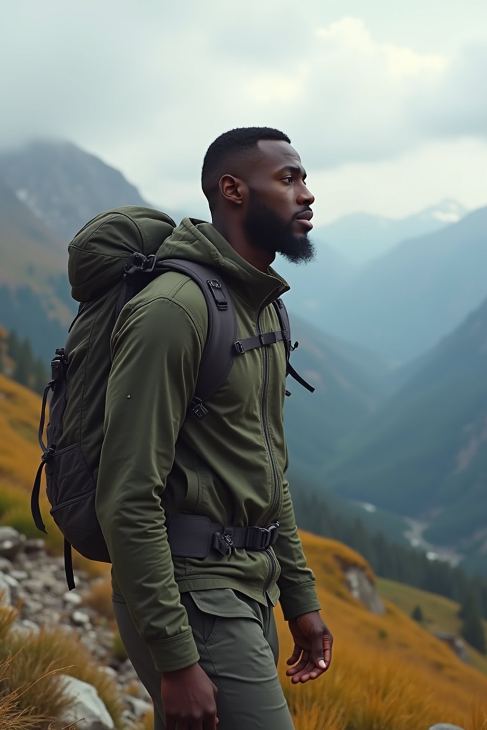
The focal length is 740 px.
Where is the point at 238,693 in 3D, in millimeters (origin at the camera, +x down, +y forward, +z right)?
(1346, 3014, -20)

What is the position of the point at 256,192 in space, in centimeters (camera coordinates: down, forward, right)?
(-84, 356, 6)

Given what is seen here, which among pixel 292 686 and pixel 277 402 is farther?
pixel 292 686

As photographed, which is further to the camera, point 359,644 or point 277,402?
point 359,644

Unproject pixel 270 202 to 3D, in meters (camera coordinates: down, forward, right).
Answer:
(-0.79, 3.55, 0.13)

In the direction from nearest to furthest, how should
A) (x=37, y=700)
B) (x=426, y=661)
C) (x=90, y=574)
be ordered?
(x=37, y=700) < (x=90, y=574) < (x=426, y=661)

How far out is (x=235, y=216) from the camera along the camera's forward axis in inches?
142

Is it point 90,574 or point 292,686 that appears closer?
point 292,686

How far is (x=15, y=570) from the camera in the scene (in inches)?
392

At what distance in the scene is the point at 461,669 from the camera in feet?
131

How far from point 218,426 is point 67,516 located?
0.77 metres

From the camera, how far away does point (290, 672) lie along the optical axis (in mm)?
3930

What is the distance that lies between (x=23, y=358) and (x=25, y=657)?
76.7m

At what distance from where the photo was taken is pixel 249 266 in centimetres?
340

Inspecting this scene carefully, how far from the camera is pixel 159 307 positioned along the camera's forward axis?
2969 millimetres

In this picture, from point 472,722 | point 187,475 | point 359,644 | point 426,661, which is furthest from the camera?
point 426,661

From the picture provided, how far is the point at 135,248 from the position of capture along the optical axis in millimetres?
3467

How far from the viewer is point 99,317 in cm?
336

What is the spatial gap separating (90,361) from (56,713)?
323cm

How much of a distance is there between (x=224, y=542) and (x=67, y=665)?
383cm

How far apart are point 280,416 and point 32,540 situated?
26.8 ft

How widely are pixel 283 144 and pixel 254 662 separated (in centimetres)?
245

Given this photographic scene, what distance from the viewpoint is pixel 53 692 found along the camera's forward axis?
5.29 metres
